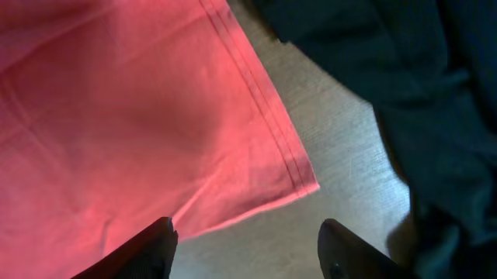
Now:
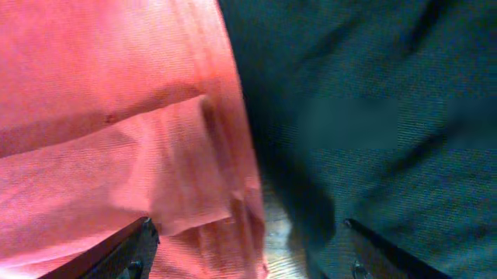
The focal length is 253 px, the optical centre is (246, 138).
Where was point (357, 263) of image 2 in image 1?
on the gripper
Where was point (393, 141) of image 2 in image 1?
out of view
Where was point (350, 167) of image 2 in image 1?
out of view
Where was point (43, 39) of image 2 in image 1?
out of view
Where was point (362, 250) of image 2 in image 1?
on the gripper
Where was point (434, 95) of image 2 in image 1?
out of view
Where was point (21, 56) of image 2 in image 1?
out of view
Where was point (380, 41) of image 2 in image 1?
out of view
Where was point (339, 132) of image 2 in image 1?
out of view
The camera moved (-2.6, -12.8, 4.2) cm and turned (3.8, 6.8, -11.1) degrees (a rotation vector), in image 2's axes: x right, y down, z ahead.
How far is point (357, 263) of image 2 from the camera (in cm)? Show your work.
In image 1: it moves with the camera, so can't triangulate
Estimated depth: about 8.2 cm
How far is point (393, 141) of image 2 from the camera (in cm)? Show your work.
In image 1: out of view, so can't triangulate
Estimated depth: about 9.8 cm
